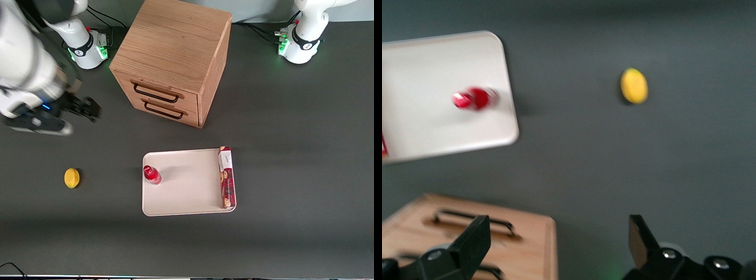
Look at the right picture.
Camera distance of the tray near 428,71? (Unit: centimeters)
The range from the camera to the tray near 428,71 is 55.2 centimeters.
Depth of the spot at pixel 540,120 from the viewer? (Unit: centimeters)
The camera sees the spot at pixel 540,120 at a depth of 59.5 centimeters.
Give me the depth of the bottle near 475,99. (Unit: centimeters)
The bottle near 475,99 has a depth from the camera of 42.7 centimeters.
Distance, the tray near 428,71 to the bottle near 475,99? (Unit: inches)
A straight line from the tray near 428,71 to the bottle near 475,99 would be 8.7 inches long.
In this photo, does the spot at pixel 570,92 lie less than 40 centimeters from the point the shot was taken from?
no
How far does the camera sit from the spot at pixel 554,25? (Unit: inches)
The spot at pixel 554,25 sits 21.9 inches from the camera.
